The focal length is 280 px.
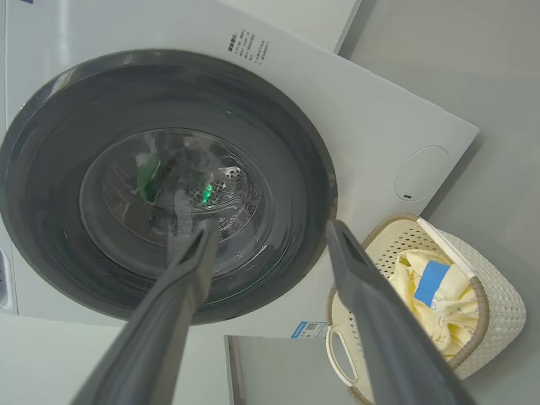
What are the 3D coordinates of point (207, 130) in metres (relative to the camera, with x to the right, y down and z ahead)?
(-0.079, -0.091, 0.350)

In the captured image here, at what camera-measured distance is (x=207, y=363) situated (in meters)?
1.146

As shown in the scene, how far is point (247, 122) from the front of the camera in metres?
0.336

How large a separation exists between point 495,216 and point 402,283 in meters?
0.175

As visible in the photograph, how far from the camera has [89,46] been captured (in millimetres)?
285

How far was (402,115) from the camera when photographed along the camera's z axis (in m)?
0.394

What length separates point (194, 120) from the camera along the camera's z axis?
33.6 cm

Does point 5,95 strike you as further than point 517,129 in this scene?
No

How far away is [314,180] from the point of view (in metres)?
0.383

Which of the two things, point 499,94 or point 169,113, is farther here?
point 499,94

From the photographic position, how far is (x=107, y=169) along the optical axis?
1.259 ft

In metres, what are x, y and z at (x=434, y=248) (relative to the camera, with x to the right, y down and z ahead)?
(0.263, 0.074, 0.456)

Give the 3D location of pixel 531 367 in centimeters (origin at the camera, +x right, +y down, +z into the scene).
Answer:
(33.0, 20.9, 34.8)

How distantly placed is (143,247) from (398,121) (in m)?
0.446

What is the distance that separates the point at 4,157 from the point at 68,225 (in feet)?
0.391

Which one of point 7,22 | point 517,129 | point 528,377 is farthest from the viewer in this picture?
point 517,129

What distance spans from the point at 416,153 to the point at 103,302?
1.764 feet

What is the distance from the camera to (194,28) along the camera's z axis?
29.5cm

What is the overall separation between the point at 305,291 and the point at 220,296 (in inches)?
6.90

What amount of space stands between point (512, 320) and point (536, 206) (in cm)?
17.4

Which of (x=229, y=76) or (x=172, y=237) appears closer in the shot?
(x=229, y=76)

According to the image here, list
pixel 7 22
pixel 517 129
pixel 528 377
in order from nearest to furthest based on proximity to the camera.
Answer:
pixel 7 22 < pixel 528 377 < pixel 517 129

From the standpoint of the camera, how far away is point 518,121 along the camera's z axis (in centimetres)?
44.1
